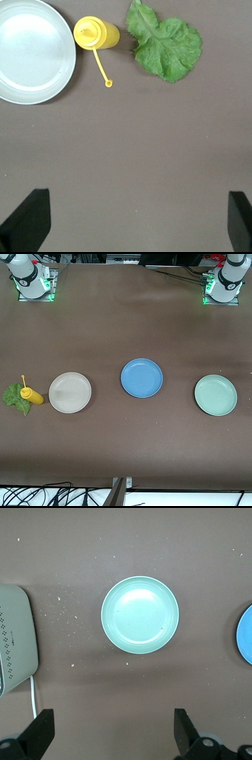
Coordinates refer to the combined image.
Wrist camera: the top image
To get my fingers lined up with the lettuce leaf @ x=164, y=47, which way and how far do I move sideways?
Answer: 1.9 centimetres right
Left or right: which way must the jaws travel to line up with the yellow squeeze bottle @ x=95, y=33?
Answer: Left
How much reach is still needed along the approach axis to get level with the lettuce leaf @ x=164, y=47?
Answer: ~41.0 centimetres
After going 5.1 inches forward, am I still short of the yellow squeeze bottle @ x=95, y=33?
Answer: Yes
